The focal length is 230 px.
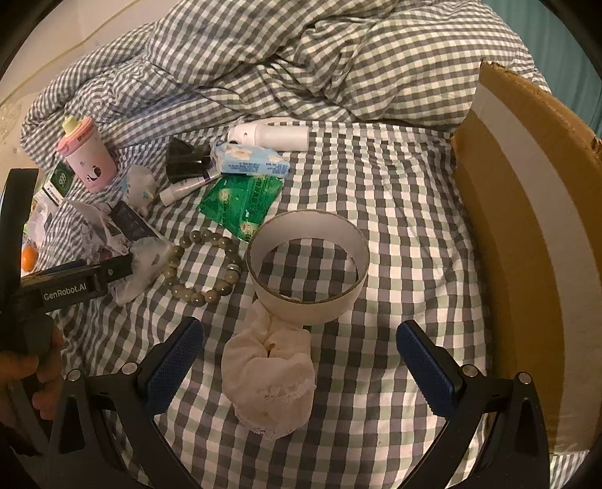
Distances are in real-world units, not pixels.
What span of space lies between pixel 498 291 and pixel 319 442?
0.530 feet

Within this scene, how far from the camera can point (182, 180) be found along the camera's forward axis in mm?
241

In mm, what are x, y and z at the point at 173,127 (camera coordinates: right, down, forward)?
(-221, -216, 317)

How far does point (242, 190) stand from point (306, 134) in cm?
10.6

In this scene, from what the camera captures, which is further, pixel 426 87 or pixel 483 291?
pixel 426 87

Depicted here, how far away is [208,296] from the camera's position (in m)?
0.171

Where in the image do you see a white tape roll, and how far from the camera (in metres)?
[309,263], 0.183 metres

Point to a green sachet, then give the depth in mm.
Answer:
(240, 203), 203 mm

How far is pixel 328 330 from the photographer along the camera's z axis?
0.155m

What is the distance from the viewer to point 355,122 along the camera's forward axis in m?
0.284

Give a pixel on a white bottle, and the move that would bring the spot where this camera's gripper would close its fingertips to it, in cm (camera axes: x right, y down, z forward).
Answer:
[271,137], offset (-3.5, -17.0, 11.5)

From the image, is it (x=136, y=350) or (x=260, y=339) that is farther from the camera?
(x=136, y=350)

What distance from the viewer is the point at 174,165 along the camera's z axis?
22.2 cm

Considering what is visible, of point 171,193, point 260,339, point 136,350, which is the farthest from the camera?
point 171,193

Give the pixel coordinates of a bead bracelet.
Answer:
(203, 263)

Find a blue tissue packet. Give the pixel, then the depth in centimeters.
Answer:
(248, 161), 20.3 centimeters

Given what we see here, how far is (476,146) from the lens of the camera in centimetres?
14.1

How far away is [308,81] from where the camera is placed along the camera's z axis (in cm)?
26.4

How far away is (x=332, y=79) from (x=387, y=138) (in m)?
0.111

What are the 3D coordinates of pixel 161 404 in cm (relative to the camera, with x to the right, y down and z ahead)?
(-5.1, 5.6, 6.0)

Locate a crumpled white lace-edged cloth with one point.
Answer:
(271, 380)

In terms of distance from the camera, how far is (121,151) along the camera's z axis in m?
0.333

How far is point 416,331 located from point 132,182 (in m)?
0.308
